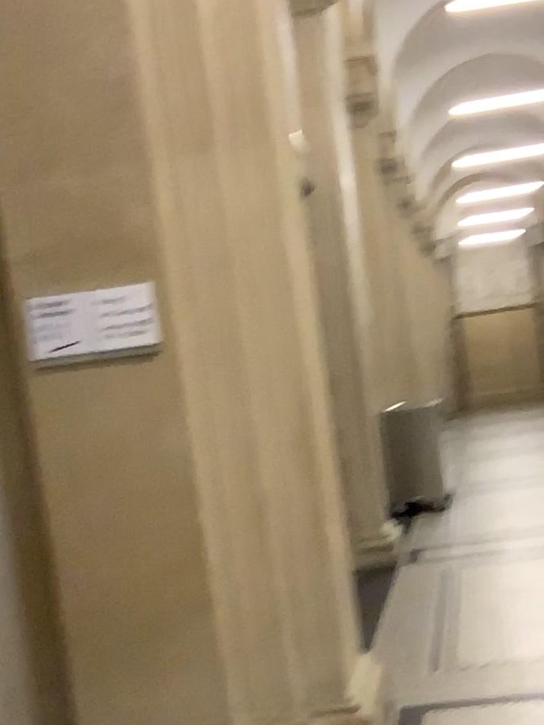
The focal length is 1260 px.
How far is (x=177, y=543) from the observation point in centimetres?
425

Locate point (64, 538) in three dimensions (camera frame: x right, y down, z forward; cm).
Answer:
(-70, 60, 430)

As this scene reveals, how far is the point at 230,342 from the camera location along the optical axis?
14.6ft

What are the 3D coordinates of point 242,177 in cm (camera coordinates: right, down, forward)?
(-10, -65, 455)

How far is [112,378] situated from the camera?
13.9ft

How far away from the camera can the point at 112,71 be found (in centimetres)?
431

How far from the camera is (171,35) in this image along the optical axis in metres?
4.43

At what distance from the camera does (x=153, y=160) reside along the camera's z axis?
4.32 metres

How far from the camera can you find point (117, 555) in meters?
4.25

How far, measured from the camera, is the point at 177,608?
4.26m

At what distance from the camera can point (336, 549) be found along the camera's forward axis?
4.77 metres
